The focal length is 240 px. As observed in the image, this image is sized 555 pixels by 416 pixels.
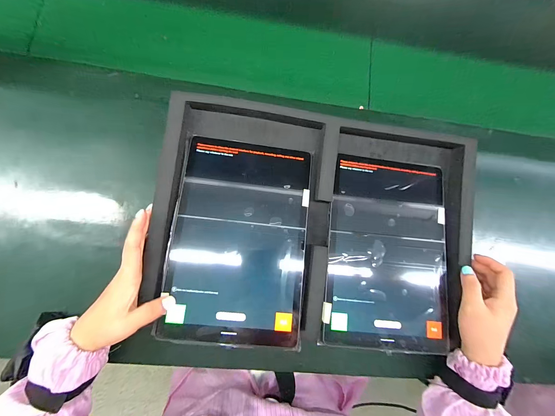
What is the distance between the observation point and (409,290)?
1.057ft

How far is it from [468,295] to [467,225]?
0.316 feet

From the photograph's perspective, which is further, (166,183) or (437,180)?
(437,180)

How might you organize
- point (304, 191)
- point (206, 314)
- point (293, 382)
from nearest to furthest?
point (206, 314), point (304, 191), point (293, 382)

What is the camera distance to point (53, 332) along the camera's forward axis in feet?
0.837

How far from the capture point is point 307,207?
12.99 inches

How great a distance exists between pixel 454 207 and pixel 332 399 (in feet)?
1.250

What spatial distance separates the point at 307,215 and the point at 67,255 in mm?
319

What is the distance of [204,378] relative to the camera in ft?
1.348

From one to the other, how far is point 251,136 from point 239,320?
0.245m

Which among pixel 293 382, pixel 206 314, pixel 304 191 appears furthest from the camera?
pixel 293 382

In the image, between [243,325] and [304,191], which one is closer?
[243,325]

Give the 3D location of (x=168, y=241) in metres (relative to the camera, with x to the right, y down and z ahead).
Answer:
(-0.134, 0.041, 0.299)

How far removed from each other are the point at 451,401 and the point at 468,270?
0.162 meters

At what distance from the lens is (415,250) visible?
33.5 centimetres

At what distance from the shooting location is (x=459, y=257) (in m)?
0.335

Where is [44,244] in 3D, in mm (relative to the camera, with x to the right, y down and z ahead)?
(-299, 46, 312)

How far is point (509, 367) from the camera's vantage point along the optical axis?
0.282 meters

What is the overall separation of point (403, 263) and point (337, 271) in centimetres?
9.4

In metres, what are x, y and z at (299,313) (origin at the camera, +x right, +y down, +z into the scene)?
(0.027, 0.129, 0.300)

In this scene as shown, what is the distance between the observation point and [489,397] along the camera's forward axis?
0.303m

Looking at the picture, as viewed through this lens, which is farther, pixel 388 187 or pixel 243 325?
pixel 388 187

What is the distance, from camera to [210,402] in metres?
0.324
